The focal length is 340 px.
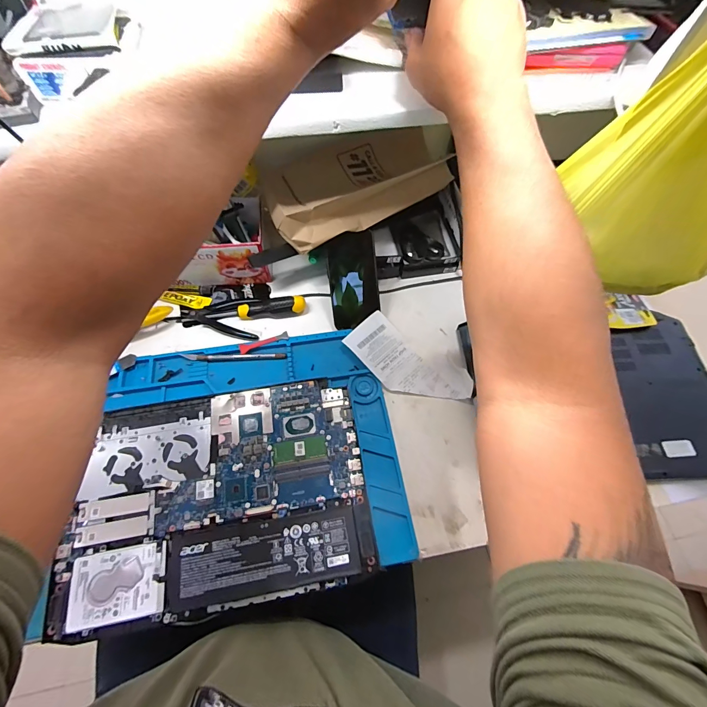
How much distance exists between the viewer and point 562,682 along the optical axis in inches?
5.84

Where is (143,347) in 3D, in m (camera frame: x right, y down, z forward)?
(-0.319, -0.010, 0.517)

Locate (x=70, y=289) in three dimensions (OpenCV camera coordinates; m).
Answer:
(-0.145, -0.033, 0.175)

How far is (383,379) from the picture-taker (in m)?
0.50

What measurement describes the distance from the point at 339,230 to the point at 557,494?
41.1 centimetres

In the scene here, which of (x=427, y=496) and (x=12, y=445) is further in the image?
(x=427, y=496)

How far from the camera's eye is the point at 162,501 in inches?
16.25

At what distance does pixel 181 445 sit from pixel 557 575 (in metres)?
0.43

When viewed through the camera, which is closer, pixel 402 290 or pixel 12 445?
pixel 12 445

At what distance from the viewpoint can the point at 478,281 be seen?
0.842 feet

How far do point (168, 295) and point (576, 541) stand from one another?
583 mm

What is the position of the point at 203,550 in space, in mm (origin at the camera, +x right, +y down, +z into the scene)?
(-172, 226, 390)

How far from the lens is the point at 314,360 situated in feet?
1.68

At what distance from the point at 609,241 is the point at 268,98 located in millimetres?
295

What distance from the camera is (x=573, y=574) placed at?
164 millimetres

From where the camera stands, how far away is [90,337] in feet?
0.63

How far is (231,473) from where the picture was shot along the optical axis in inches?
16.83

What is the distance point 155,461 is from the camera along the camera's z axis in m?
0.44

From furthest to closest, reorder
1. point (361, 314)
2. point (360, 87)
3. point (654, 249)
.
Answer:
point (361, 314), point (360, 87), point (654, 249)

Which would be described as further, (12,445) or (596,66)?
(596,66)

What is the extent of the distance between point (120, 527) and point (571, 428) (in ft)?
1.59

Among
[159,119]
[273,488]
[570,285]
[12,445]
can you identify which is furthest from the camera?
[273,488]

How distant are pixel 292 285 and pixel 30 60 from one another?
0.36 m
